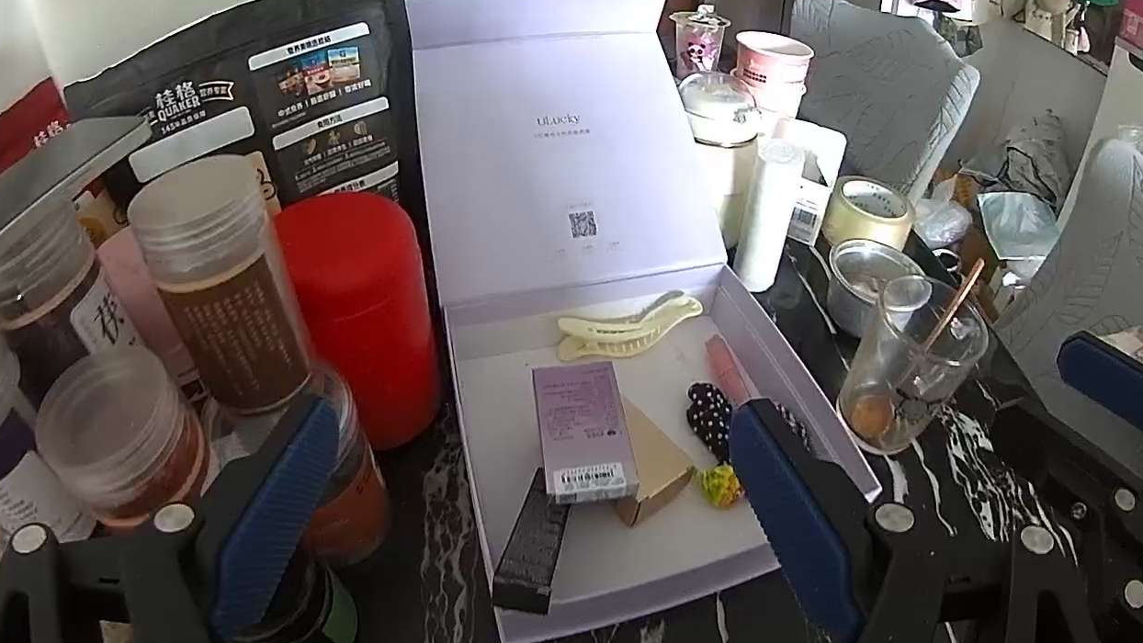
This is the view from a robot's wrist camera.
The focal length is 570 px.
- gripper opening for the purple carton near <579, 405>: 4.9cm
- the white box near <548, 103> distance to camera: 44.8cm
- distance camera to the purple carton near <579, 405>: 31.9cm
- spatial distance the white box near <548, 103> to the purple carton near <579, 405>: 24.6cm
